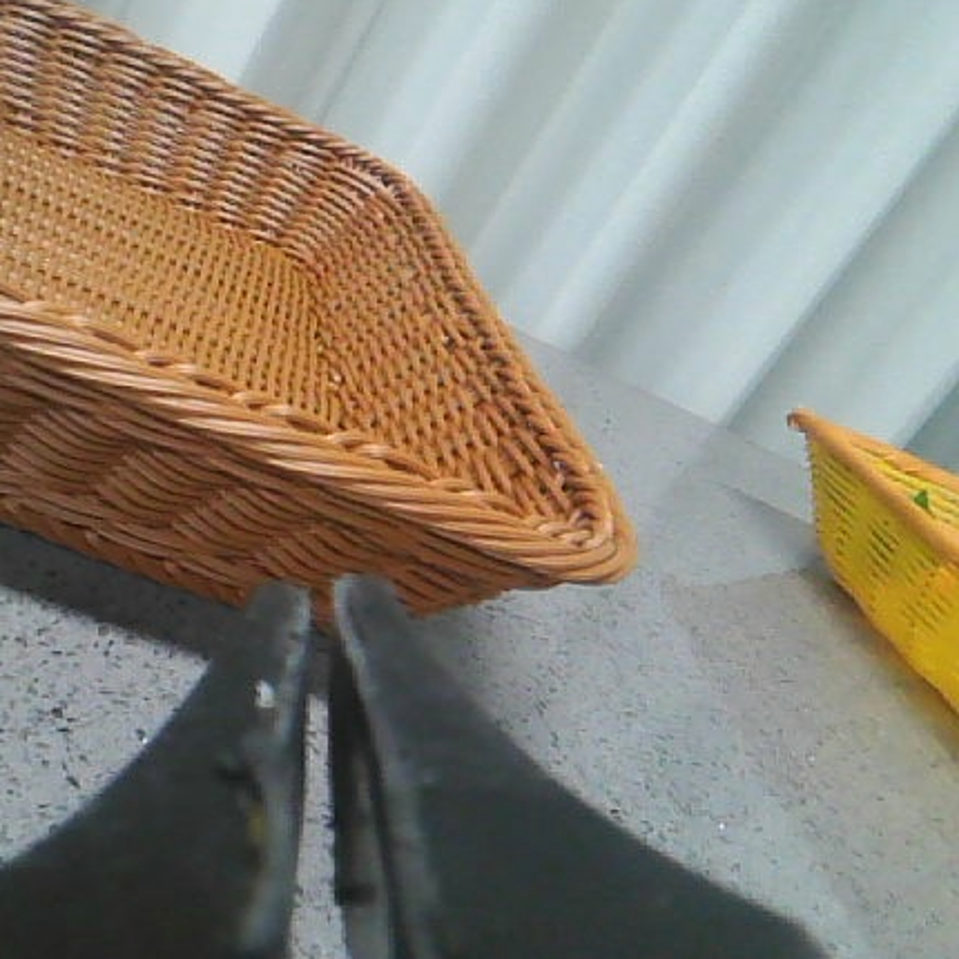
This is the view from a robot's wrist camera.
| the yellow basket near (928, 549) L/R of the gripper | right |
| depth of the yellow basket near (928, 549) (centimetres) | 46.5 |
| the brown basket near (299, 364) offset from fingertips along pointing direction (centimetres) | 27.9 |
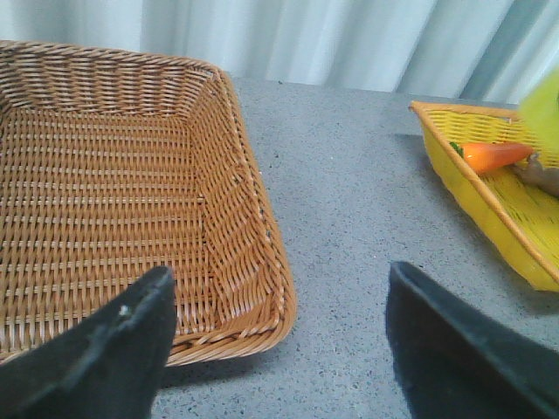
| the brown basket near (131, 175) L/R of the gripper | left |
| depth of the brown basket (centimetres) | 38.3 |
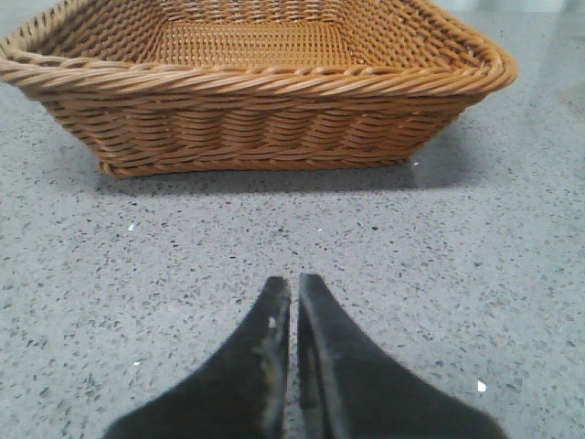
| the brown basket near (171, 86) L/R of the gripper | left |
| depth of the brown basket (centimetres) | 17.8 |
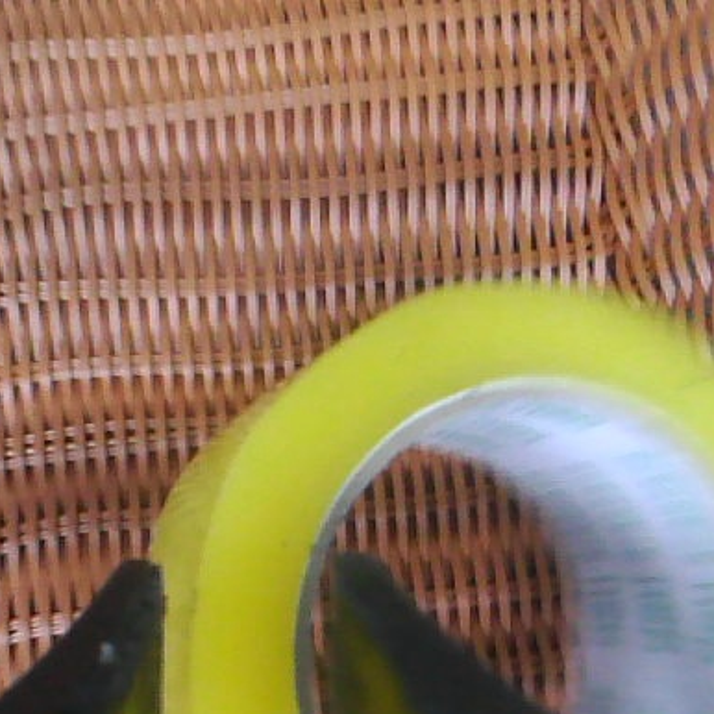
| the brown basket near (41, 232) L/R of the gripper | left |
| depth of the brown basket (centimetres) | 23.9 |
